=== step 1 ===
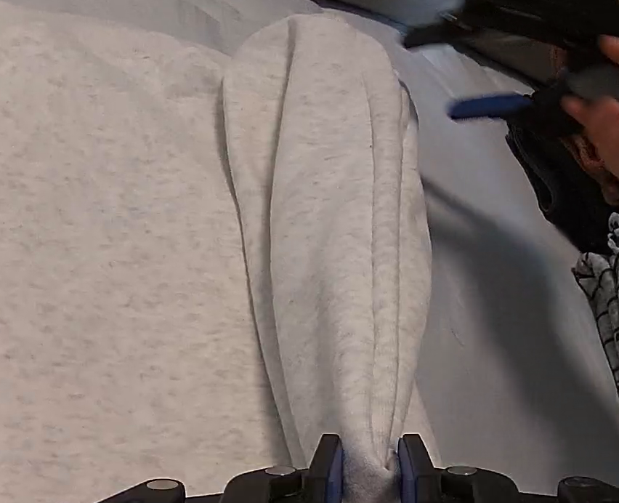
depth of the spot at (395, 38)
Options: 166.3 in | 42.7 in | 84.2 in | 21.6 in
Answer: 21.6 in
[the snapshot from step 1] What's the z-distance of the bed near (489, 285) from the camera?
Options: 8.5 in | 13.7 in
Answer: 13.7 in
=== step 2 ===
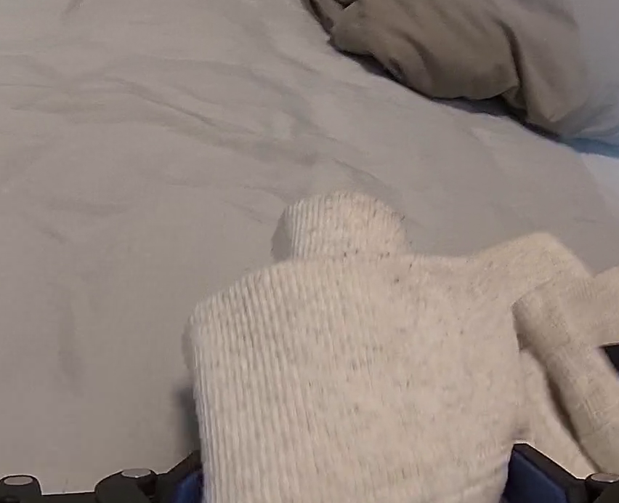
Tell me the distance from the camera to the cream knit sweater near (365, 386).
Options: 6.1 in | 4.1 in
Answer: 4.1 in
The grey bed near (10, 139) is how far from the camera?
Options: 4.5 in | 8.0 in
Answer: 8.0 in
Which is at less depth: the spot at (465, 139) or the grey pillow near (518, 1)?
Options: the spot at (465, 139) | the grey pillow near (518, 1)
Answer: the spot at (465, 139)
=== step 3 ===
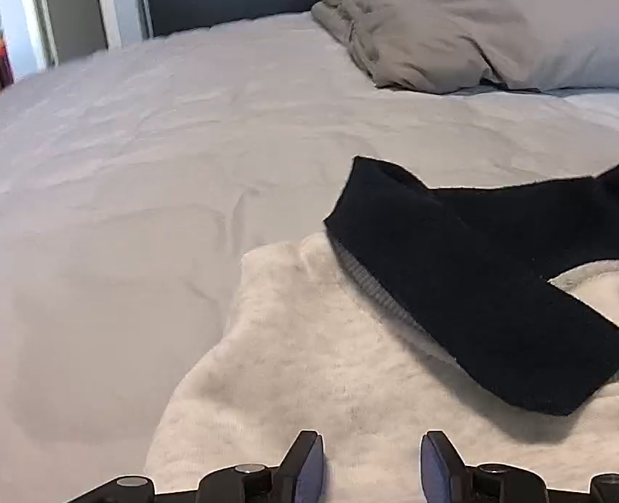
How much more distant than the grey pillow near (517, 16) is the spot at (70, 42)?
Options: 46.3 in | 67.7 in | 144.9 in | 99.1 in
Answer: 99.1 in
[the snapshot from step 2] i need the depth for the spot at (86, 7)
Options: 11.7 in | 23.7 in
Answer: 11.7 in
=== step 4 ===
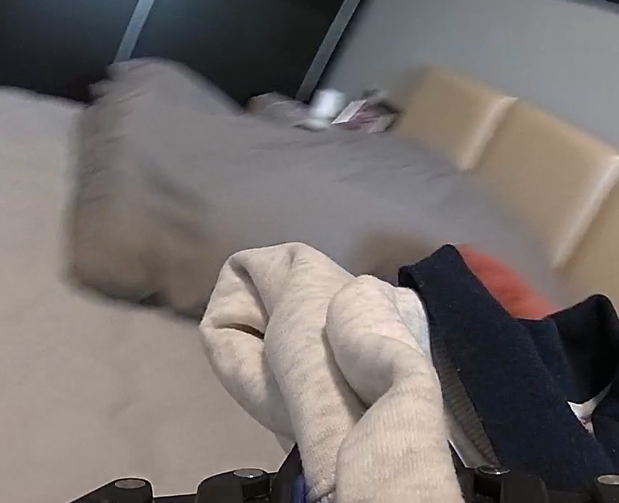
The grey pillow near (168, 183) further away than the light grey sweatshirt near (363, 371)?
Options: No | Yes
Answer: Yes
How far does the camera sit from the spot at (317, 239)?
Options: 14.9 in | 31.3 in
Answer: 31.3 in
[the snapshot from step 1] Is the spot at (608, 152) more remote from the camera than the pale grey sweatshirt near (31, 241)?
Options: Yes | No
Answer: Yes
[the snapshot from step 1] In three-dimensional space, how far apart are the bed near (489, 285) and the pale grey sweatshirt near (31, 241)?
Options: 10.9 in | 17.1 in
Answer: 10.9 in
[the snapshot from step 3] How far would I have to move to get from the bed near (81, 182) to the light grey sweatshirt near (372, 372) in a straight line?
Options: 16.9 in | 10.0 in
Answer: 16.9 in
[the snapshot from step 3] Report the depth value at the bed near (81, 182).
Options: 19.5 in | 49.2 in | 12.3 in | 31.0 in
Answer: 19.5 in
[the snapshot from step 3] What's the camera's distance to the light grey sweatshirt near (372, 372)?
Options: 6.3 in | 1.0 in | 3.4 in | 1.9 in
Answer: 6.3 in
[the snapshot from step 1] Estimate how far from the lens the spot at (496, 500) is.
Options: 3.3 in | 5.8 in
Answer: 3.3 in
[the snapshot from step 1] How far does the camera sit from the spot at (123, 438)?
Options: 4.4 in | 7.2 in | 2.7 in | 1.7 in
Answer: 7.2 in
